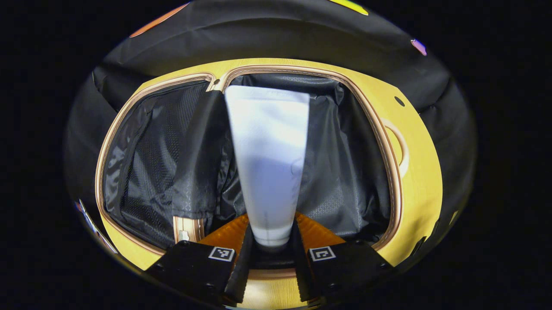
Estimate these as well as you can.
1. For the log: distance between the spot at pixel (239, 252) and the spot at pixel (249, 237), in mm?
That's roughly 26 millimetres.
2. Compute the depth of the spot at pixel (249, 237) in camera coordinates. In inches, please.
About 3.5 inches.
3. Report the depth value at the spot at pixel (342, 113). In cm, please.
Looks like 22.9 centimetres.
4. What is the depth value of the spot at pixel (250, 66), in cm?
It's about 17.7 centimetres away.
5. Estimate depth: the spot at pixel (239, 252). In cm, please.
Maybe 6.3 centimetres.
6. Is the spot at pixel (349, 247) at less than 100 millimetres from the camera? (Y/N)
Y
